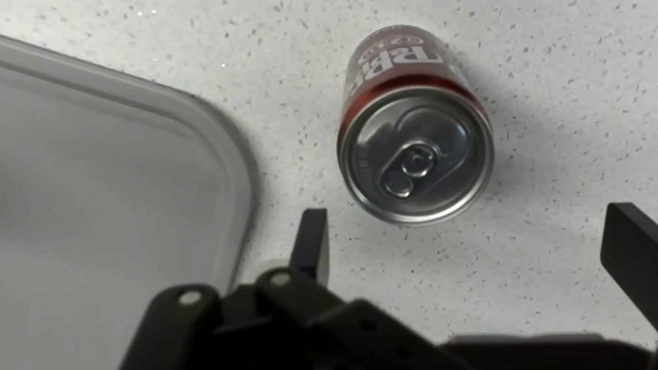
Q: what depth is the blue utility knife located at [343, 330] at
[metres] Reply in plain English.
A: There isn't a blue utility knife in this view.
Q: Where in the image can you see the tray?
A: [93, 216]
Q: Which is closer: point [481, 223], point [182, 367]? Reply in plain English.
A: Going with point [182, 367].
